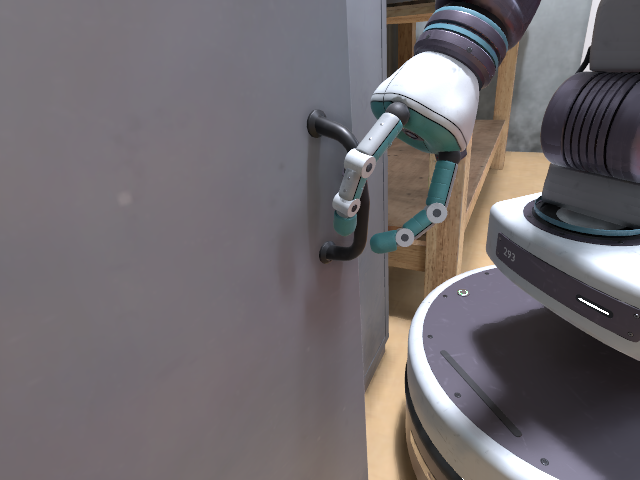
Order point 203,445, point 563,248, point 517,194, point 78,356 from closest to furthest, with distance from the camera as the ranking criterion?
point 78,356, point 203,445, point 563,248, point 517,194

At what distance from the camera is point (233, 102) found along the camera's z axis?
0.251 metres

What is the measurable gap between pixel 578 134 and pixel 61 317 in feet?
1.527

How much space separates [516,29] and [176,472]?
38.7 centimetres

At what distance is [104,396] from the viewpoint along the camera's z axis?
0.236 m

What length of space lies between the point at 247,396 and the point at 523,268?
339mm

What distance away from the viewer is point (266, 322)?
32.2cm

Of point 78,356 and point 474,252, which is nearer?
point 78,356

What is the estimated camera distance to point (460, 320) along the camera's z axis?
2.173 ft

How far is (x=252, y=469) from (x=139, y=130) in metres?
0.296

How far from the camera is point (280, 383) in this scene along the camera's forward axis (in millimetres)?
355

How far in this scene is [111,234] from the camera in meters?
0.216

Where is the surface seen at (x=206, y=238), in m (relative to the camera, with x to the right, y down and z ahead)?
(-0.072, -0.001, 0.261)

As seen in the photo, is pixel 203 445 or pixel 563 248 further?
pixel 563 248

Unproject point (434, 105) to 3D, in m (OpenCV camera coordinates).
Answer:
(0.073, -0.086, 0.260)

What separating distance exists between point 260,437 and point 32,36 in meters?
0.321

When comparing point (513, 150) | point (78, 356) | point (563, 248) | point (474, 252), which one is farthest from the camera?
point (513, 150)

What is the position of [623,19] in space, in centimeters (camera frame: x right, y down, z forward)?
(28.5, -20.7, 38.4)

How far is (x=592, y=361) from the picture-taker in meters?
0.562

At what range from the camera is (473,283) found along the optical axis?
753 millimetres

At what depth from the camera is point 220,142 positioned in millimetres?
251

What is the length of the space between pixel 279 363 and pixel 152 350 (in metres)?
0.123

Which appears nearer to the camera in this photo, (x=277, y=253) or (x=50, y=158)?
(x=50, y=158)
